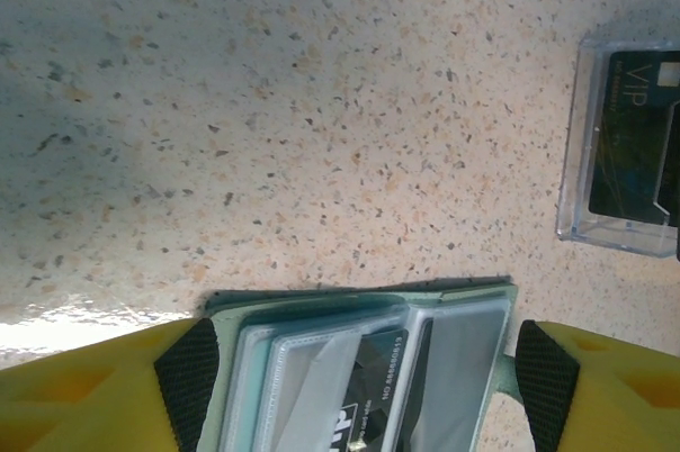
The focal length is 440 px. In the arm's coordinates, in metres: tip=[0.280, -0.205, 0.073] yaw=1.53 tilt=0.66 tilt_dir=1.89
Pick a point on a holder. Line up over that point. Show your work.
Holder: pixel (450, 351)
Going straight down, the gripper lands at: (254, 248)
Offset right in the picture: about 0.084 m
Offset up in the picture: about -0.067 m
Picture right, in the arm's axes = (cos(yaw), sin(yaw)) = (cos(1.53), sin(1.53)) = (0.041, 0.999)
Picture up, in the arm's axes = (-sin(yaw), cos(yaw)) = (-0.999, 0.041)
Move = offset right * picture right + offset up * picture up = 0.084 * (0.041, 0.999) + (-0.067) * (-0.999, 0.041) = (0.070, 0.081) m
Target = tip + move = (0.280, -0.205) + (0.070, 0.081) = (0.350, -0.124) m
Length of the move = sqrt(0.070^2 + 0.081^2) = 0.107 m
Lined up before the move (within 0.02 m)? 0.107 >= 0.02, so no
